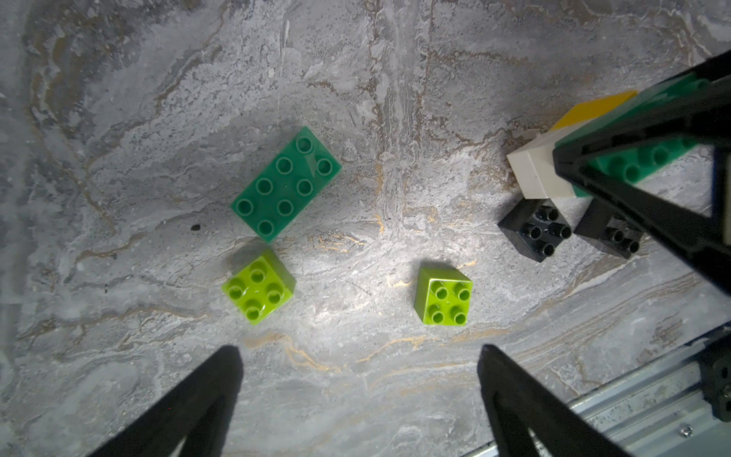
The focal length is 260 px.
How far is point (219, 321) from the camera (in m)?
0.17
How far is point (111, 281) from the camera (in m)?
0.16
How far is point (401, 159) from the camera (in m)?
0.17
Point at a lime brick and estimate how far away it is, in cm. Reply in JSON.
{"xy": [260, 289], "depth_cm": 15.4}
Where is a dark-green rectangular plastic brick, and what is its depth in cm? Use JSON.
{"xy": [305, 167], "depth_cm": 14.7}
